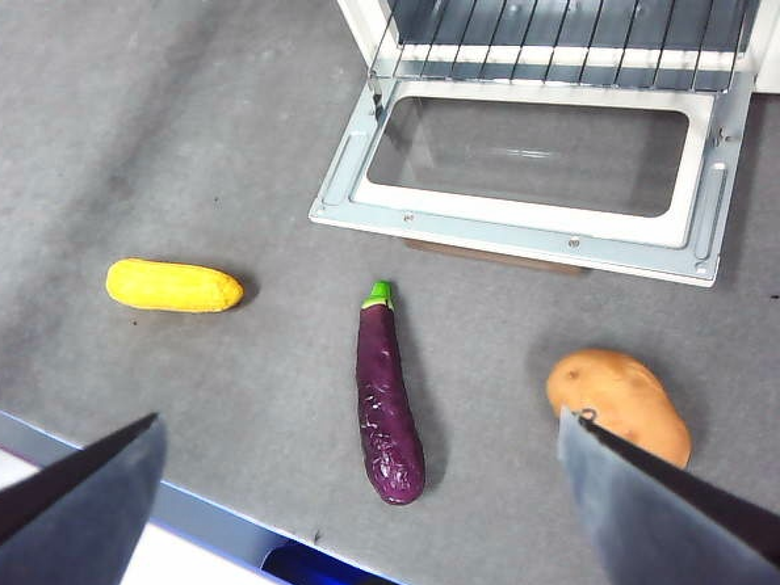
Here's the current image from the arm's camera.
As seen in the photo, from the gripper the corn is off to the left.
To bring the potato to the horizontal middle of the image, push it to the left.
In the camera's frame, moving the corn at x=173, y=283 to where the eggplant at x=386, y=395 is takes 0.18 metres right, 0.08 metres down and 0.09 metres back.
